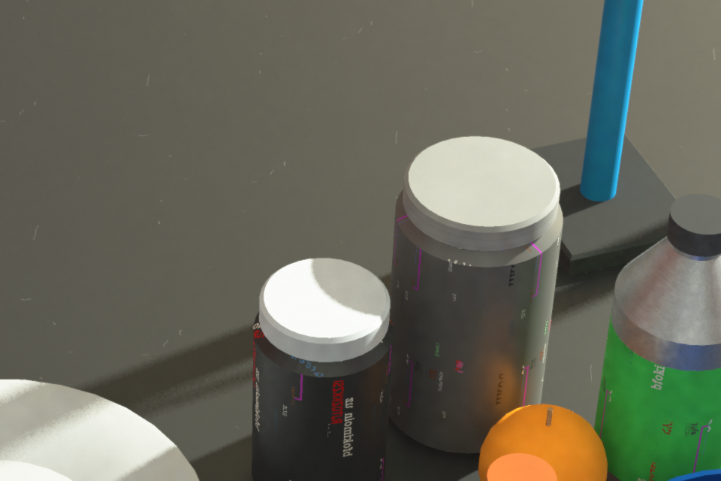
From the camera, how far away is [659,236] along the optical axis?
1.231m

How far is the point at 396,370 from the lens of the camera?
1098 mm

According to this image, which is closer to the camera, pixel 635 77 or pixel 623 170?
pixel 623 170

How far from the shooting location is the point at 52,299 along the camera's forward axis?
119.1 centimetres

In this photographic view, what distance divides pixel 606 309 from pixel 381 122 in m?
0.206

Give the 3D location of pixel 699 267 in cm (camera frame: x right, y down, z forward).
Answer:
(15.5, 1.3, 101.0)

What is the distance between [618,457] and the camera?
107.4cm

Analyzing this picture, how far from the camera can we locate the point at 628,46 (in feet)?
3.897

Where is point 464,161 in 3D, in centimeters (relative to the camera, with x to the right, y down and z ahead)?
(5.0, -3.8, 105.7)

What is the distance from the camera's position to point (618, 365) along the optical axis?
1.047m

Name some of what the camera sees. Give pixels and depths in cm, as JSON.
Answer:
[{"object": "jar", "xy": [321, 374], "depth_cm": 100.7}]

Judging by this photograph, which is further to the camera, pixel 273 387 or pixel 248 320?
pixel 248 320

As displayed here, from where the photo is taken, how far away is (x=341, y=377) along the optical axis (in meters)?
1.008

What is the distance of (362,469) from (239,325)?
0.514 feet

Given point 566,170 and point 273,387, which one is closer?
point 273,387

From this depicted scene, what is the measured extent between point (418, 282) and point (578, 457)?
0.111 meters

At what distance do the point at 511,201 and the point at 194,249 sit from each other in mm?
255

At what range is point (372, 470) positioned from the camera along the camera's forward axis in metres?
1.061
